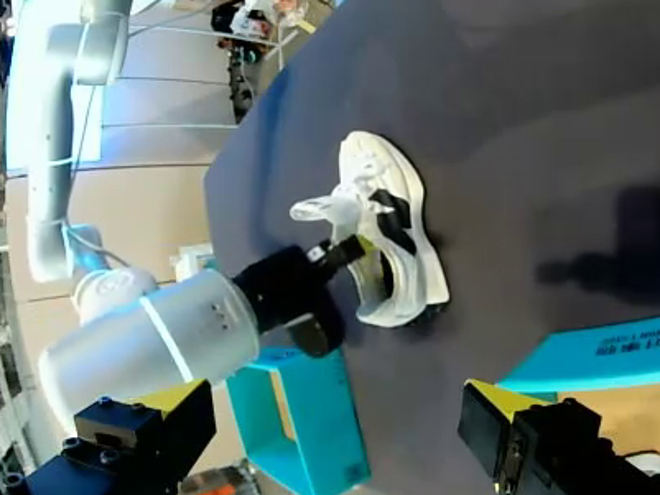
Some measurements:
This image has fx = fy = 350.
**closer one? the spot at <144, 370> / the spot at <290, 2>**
The spot at <144, 370>

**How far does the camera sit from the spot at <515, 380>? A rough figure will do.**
24 centimeters

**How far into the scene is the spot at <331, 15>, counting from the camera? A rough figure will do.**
59 centimeters

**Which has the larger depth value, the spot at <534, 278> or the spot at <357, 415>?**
The spot at <357, 415>

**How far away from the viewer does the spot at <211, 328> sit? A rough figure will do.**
26 centimeters

